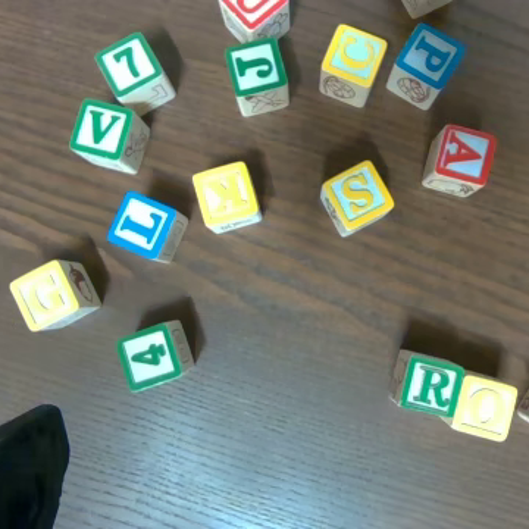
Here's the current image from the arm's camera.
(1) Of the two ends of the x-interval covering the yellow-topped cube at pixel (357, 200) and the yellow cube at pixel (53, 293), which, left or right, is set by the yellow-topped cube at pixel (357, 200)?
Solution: right
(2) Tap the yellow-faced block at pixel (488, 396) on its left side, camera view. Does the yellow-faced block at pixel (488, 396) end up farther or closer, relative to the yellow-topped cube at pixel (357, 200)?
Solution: farther
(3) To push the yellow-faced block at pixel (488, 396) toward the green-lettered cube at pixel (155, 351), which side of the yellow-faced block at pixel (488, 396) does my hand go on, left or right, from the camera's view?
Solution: right
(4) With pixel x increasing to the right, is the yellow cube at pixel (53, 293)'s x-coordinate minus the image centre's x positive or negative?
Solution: negative
